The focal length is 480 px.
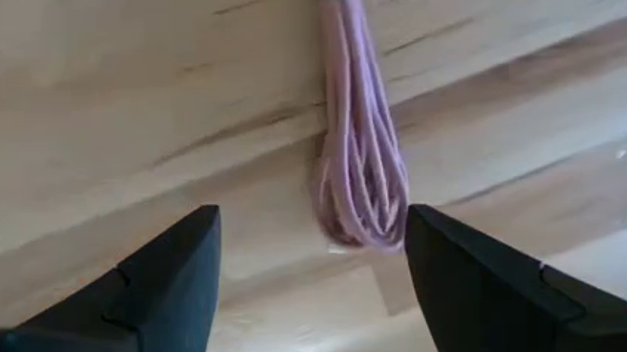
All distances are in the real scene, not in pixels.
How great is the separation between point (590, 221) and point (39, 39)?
0.211 m

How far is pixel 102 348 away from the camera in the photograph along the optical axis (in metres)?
0.048

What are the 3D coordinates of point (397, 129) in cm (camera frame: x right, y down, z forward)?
(2.8, -1.6, 16.3)

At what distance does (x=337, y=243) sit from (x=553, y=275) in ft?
0.356

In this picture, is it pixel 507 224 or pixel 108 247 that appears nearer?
pixel 108 247

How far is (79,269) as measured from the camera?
16.3 cm

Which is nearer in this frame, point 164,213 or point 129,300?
point 129,300

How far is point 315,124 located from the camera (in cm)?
15.6

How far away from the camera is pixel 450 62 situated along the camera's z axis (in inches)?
6.12

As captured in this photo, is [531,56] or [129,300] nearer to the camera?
[129,300]

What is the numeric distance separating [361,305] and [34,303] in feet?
0.405

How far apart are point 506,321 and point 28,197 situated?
141mm

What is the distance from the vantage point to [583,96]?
17.3cm

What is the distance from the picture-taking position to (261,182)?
162 millimetres

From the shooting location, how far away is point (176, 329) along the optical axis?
72 mm

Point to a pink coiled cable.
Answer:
(351, 96)

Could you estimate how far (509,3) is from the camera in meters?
0.150

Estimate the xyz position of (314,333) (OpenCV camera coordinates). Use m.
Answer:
(0.000, 0.064, 0.201)
